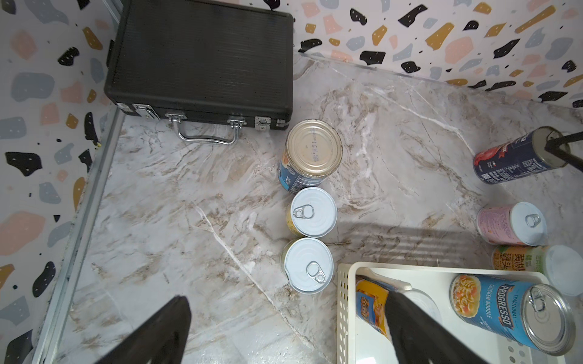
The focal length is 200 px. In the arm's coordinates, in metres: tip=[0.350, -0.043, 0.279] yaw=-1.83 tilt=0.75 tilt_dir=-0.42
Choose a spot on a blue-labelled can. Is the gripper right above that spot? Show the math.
Blue-labelled can: pixel (521, 310)
Going straight down, the gripper lands at: (264, 264)
Gap right in the image ≈ 0.348 m
Gap up in the image ≈ -0.052 m
Image right, in the arm's axes = (cos(yaw), sin(yaw)) = (cos(-1.83), sin(-1.83)) = (-0.256, -0.967)
Image up, in the arm's axes = (-sin(yaw), cos(yaw)) = (0.967, -0.256)
Move = gap right × image right + gap up × image up = 0.348 × (-0.256, -0.967) + (-0.052) × (0.967, -0.256) = (-0.139, -0.323) m
Goal = tip + move = (0.350, -0.043) + (-0.139, -0.323) = (0.211, -0.366) m
Distance to move = √((-0.139)² + (-0.323)²) = 0.352 m
Lined up (within 0.02 m)? 0.352 ≥ 0.02, so no
